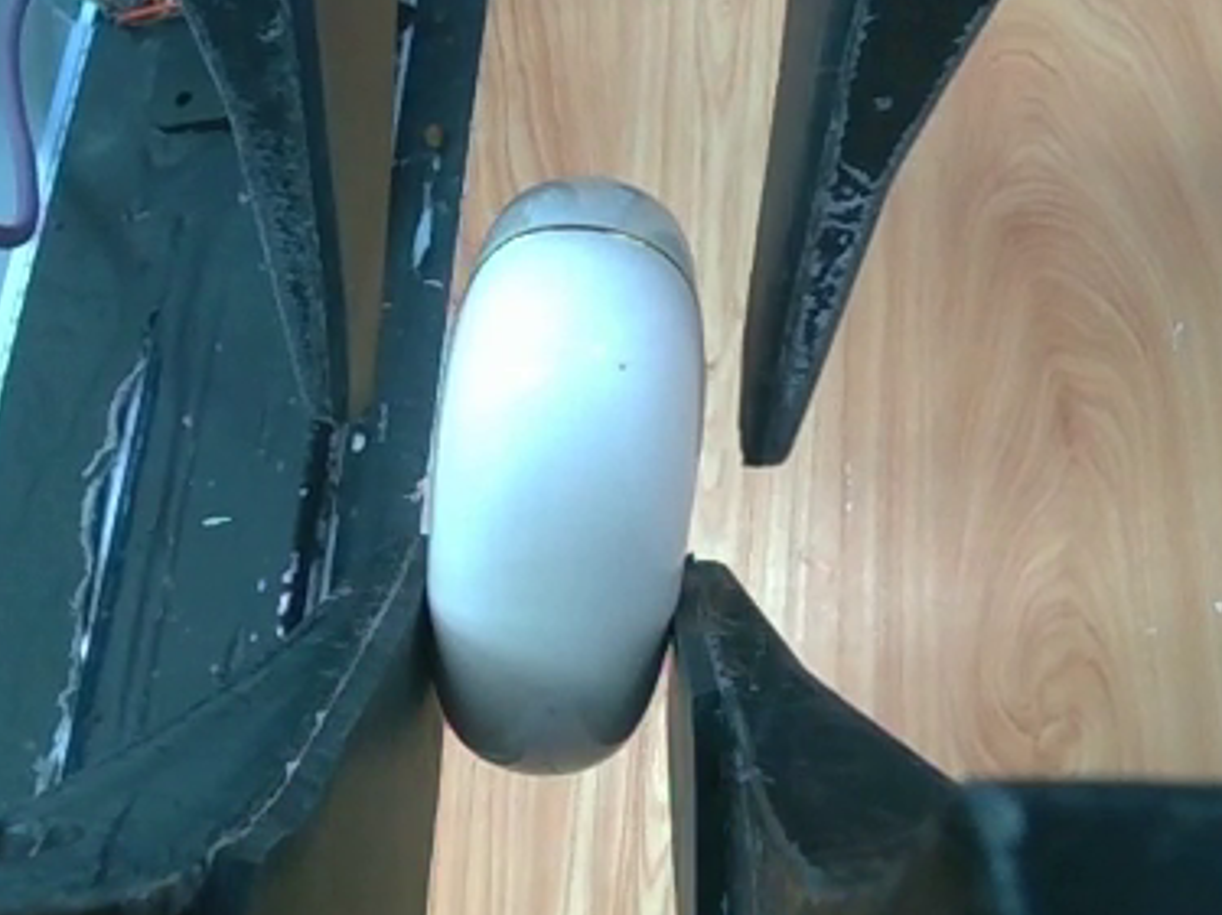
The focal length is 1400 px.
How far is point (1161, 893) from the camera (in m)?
0.033
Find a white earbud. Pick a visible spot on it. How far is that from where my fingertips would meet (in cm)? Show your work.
Where the fingertips would meet: pixel (555, 585), depth: about 14.9 cm
White earbud: pixel (571, 359), depth: about 10.9 cm
Ahead = object depth - fingertip depth = 10.9 - 14.9 = -4.0 cm
Right of the fingertips: about 0.3 cm
Down from the fingertips: about -2.2 cm
Straight-line distance = sqrt(ahead^2 + right^2 + down^2) = sqrt((-4.0)^2 + 0.3^2 + (-2.2)^2) = 4.6 cm
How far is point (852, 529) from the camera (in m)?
0.349
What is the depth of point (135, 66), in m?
0.494
